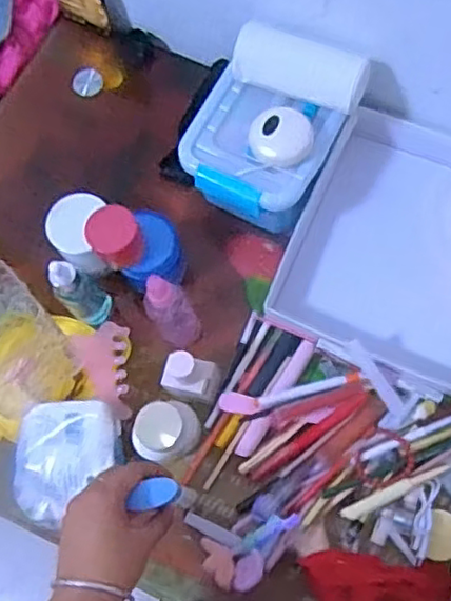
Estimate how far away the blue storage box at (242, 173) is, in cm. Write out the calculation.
Edges: (194, 116), (318, 178)
Actual size: about 13.7 cm
Apparent size = sqrt((318 - 194)^2 + (178 - 116)^2) = 139 px
Focal length: about 690 px
Distance from the camera = focal length * actual size / apparent size = 690 * 13.7 / 139 = 68.0 cm
